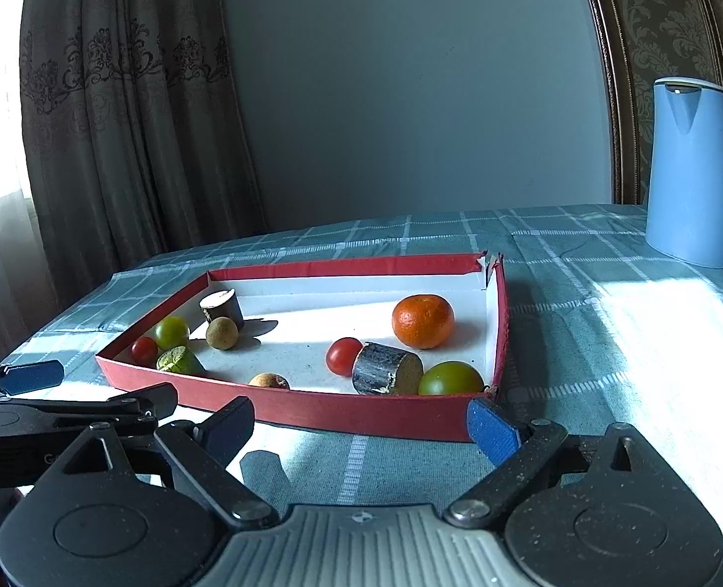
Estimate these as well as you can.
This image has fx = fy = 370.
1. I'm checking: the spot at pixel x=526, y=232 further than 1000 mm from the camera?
No.
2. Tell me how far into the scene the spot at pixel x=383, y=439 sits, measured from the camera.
19.3 cm.
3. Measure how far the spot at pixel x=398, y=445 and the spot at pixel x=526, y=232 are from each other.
38.7 cm.
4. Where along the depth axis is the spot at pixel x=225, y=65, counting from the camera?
116.5 cm.
